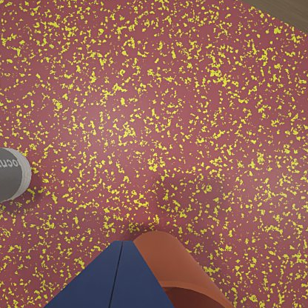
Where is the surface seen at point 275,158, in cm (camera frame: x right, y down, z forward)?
(12.3, 0.4, 20.5)

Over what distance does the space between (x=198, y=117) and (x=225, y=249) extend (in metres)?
0.137

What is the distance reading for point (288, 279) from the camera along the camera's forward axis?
0.663 feet

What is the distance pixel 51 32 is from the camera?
196mm

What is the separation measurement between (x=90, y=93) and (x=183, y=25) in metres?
0.119

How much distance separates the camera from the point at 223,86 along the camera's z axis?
8.04 inches

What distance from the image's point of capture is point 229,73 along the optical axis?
0.672 ft

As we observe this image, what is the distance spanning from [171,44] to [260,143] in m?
0.138

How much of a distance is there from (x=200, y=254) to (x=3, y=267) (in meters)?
0.203

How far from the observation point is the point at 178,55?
0.203m

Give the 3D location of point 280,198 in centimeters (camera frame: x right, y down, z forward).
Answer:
(12.8, 4.6, 20.4)

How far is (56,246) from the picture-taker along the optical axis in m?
0.191

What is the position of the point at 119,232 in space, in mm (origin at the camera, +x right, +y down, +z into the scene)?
(-36, 81, 194)

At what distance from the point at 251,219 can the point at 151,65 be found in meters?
0.188

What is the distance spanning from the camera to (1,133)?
0.626ft

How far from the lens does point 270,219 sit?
20.3cm

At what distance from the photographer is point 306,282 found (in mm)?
203
